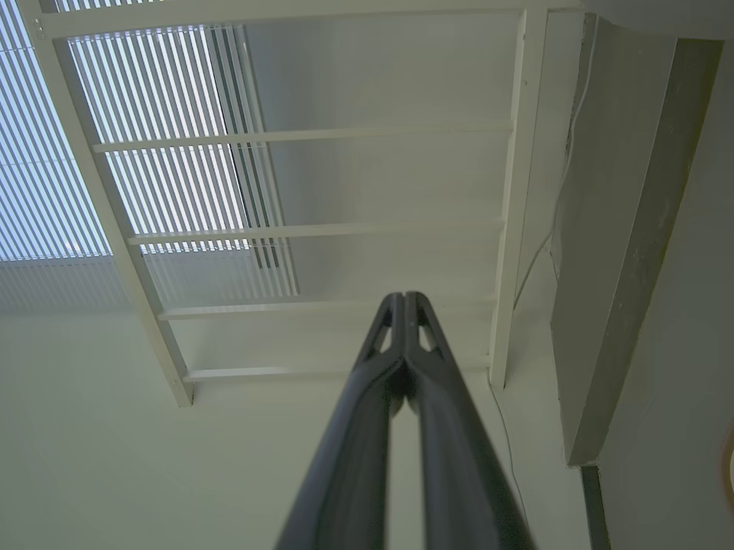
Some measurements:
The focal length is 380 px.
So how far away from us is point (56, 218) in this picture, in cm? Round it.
Approximately 110 centimetres.
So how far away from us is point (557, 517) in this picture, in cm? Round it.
Approximately 84 centimetres.
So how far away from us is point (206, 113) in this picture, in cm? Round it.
Approximately 80 centimetres.
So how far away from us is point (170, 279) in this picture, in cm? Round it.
Approximately 111 centimetres.
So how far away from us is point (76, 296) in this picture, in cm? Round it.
Approximately 118 centimetres.
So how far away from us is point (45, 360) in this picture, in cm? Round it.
Approximately 111 centimetres.
